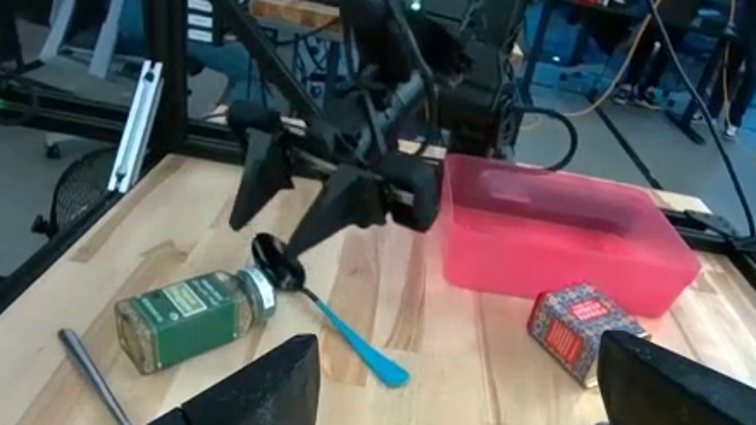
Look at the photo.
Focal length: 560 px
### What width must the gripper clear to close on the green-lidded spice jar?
To fit around the green-lidded spice jar, the fingers should spread 5.3 cm.

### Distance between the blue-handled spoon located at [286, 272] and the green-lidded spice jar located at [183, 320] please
Straight-line distance, the blue-handled spoon located at [286, 272] to the green-lidded spice jar located at [183, 320]: 11.9 cm.

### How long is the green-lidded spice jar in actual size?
In the real world, the longest dimension of the green-lidded spice jar is about 11.0 cm.

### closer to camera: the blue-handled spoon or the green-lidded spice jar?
Weighing the blue-handled spoon against the green-lidded spice jar for camera distance, the nearer is the green-lidded spice jar.

